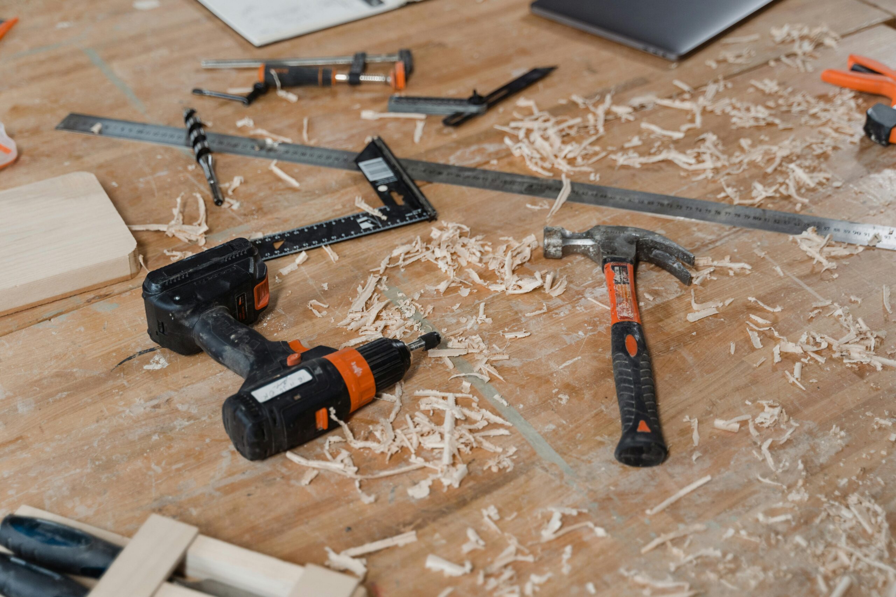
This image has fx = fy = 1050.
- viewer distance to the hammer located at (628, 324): 1077 millimeters
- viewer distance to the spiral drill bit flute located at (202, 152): 1330 millimeters
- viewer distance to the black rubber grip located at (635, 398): 1007 millimeters
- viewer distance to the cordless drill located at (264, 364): 1014 millimeters
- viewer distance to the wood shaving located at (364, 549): 926 millimeters
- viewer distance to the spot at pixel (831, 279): 1177 millimeters
